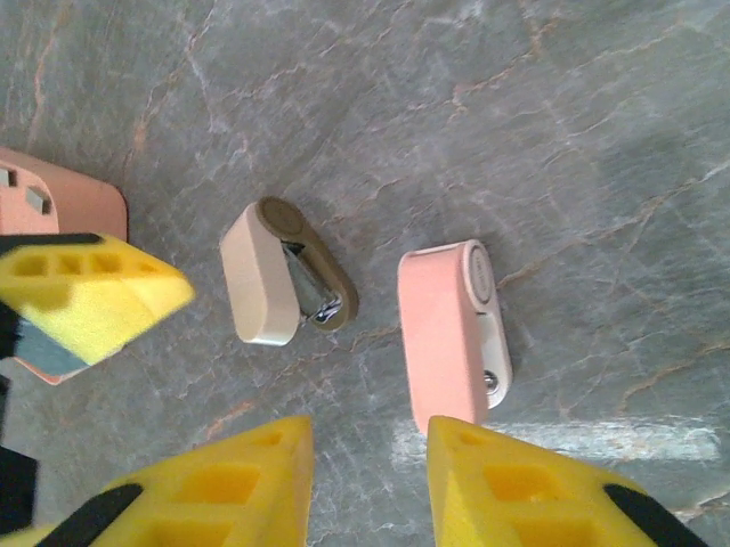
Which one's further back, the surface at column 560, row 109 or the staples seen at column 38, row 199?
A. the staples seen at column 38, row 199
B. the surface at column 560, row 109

A

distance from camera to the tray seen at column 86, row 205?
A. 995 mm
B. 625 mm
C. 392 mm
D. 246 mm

D

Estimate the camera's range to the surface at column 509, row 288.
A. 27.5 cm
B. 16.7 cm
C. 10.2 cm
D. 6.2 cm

B

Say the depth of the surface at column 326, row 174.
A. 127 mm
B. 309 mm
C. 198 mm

C

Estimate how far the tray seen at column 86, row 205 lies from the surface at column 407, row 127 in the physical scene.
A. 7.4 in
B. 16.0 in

A

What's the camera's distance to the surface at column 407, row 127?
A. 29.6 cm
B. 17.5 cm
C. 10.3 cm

B

